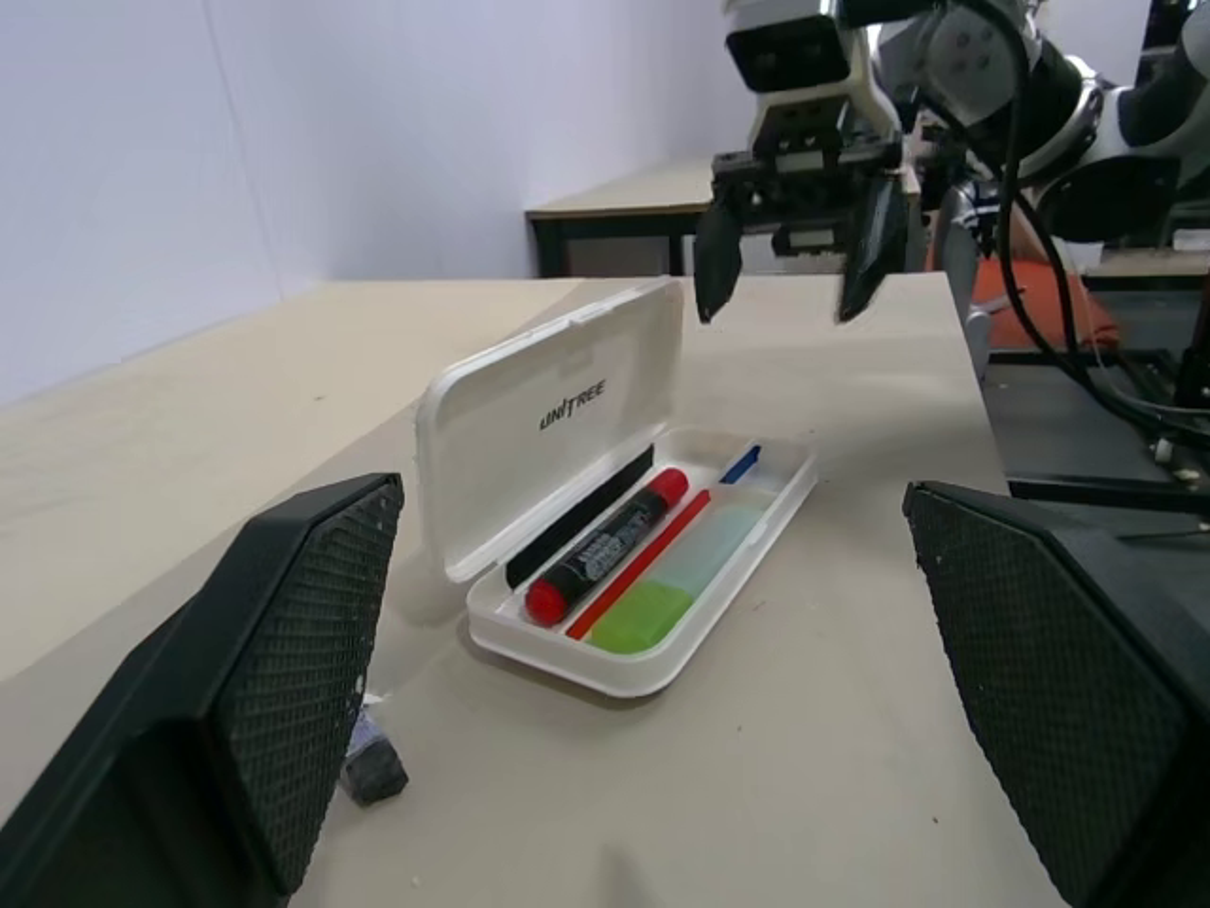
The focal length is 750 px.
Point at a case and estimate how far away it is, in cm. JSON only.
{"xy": [556, 411], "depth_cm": 30.5}
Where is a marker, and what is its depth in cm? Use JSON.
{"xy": [587, 566], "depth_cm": 28.9}
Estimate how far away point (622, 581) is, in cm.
28.9
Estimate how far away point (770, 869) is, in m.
0.186
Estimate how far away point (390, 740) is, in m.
0.237
